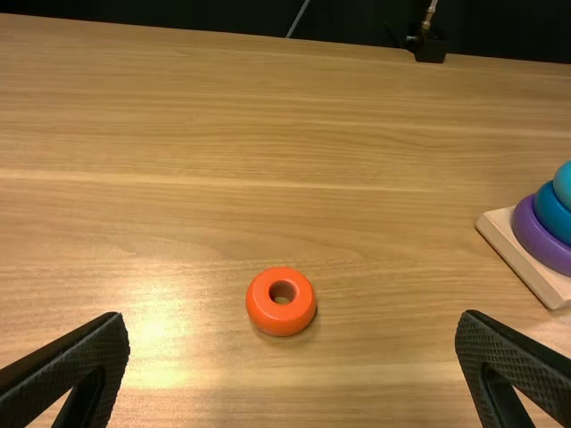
1. Looking at this photo, is the surface at (298, 232) farther from the camera than the surface at (380, 105)? (Y/N)
N
2. So which is further, the surface at (209, 16) or the surface at (148, 225)?
the surface at (209, 16)
3. In terms of distance to the camera, which is greater: the surface at (106, 407) or the surface at (332, 86)?
the surface at (332, 86)
4. The surface at (95, 375) is how far from the surface at (332, 86)?
approximately 44 cm
5. the depth at the surface at (95, 375)?
approximately 7 cm
